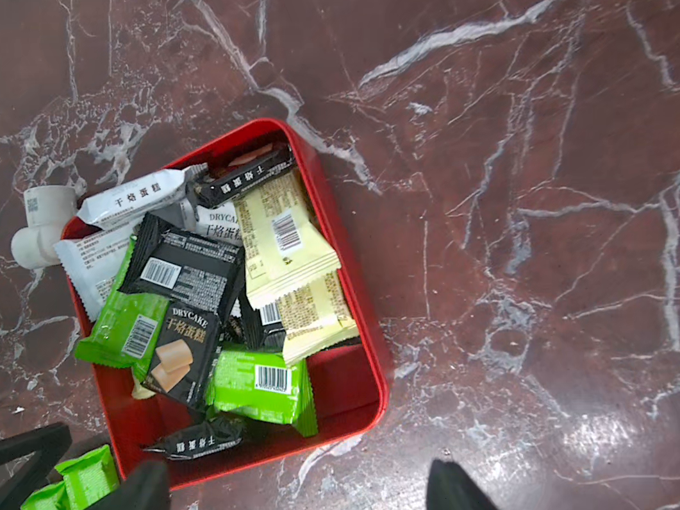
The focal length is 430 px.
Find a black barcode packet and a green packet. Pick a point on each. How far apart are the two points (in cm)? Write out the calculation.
Black barcode packet: at (184, 265), depth: about 28.6 cm
Green packet: at (261, 389), depth: about 28.1 cm
Offset in the image plane: about 9.0 cm
Depth offset = 28.6 - 28.1 = 0.5 cm
Straight-line distance = sqrt(offset in the image plane^2 + depth offset^2) = sqrt(9.0^2 + 0.5^2) = 9.0 cm
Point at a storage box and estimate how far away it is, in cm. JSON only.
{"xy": [350, 369], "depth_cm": 29.9}
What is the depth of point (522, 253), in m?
0.273
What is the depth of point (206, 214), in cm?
30.4
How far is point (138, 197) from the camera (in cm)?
27.5
